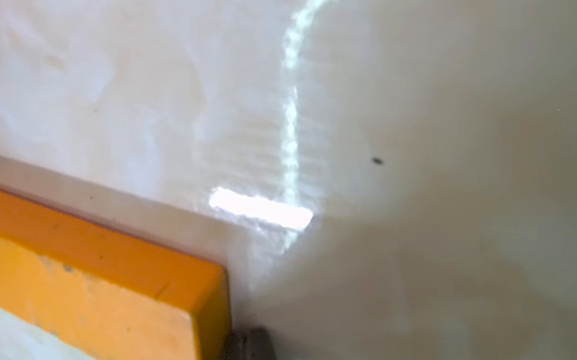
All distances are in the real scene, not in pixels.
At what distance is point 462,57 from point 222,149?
4.4 cm

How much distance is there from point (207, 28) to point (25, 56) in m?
0.052

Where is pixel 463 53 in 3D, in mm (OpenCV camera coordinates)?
(24, -17, 60)

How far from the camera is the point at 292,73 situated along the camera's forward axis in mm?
70

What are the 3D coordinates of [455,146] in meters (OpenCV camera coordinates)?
(0.025, -0.005, 0.067)

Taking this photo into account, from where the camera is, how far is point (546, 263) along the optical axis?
7.1 centimetres

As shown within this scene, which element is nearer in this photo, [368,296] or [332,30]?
[332,30]

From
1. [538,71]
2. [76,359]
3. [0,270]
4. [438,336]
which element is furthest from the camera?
[76,359]

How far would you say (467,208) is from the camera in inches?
2.79

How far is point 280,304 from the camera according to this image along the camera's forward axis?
0.311 feet

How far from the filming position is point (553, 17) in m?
0.055

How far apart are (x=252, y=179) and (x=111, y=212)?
0.141 ft

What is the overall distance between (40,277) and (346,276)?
7.5 cm

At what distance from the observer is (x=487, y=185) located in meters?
0.068

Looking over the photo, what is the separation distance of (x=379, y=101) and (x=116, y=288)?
6.6cm

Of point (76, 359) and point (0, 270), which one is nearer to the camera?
point (0, 270)

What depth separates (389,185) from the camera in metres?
0.073

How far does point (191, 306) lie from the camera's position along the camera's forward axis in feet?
0.283

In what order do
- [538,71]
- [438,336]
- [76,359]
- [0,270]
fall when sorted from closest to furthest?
[538,71] → [438,336] → [0,270] → [76,359]

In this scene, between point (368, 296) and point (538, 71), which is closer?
point (538, 71)

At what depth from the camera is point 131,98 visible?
84mm

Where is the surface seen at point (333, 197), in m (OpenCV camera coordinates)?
(0.008, 0.002, 0.078)

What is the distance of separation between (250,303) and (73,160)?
0.054 metres
